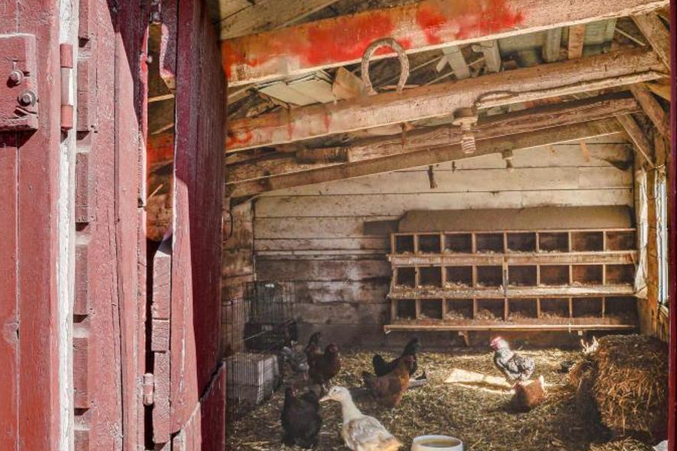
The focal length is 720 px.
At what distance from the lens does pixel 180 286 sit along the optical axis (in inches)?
83.7

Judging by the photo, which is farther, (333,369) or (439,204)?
(439,204)

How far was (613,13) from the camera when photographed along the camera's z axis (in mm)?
3365

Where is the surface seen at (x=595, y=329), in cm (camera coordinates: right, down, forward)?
(334, 135, 903)

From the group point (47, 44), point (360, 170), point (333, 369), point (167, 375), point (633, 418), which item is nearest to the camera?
point (47, 44)

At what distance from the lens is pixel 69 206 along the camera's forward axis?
1637 millimetres

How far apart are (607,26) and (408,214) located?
517cm

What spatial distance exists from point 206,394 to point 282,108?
13.9ft

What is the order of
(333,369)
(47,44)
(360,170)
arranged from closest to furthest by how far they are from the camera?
(47,44), (333,369), (360,170)

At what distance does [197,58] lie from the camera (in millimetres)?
2293

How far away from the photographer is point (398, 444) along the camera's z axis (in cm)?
629

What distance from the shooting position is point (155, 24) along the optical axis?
6.91 ft

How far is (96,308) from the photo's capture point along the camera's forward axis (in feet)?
5.52

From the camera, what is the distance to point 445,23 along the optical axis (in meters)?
3.52

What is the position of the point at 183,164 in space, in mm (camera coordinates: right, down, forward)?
(-452, -179, 2183)

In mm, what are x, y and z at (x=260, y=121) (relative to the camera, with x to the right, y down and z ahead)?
(-618, -836, 5955)

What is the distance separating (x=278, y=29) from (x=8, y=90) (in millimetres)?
2186

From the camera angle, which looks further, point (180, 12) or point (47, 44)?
point (180, 12)

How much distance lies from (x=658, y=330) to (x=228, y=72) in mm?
5859

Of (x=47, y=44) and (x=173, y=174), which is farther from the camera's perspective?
(x=173, y=174)

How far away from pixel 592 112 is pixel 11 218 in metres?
6.81

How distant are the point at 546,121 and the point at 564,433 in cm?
320

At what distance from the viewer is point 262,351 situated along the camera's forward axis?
9.20 metres
